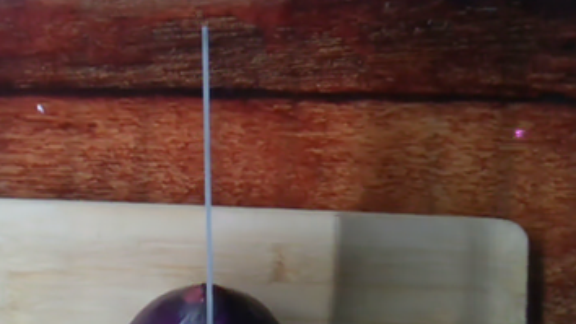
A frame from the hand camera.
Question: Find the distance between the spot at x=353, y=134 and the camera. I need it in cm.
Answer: 41.6 centimeters

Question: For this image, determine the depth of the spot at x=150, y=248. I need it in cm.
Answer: 38.2 centimeters

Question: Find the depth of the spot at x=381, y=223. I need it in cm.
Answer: 39.5 centimeters

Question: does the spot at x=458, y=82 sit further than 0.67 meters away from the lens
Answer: No

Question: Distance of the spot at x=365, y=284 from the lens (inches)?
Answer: 15.4 inches

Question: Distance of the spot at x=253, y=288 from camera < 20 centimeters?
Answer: No

